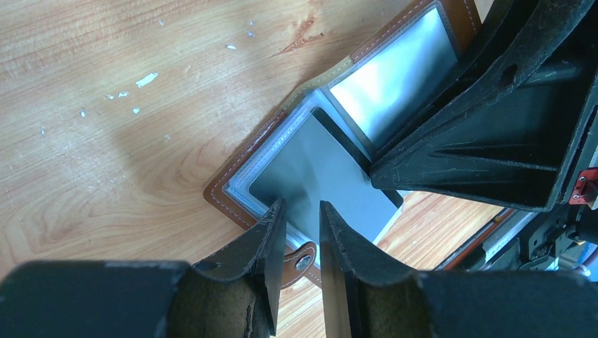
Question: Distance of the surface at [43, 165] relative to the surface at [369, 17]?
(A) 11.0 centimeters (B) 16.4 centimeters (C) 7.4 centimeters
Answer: B

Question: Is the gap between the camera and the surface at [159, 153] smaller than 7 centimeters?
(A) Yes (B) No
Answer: B

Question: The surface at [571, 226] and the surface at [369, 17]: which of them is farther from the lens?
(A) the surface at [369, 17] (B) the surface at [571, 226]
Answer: B

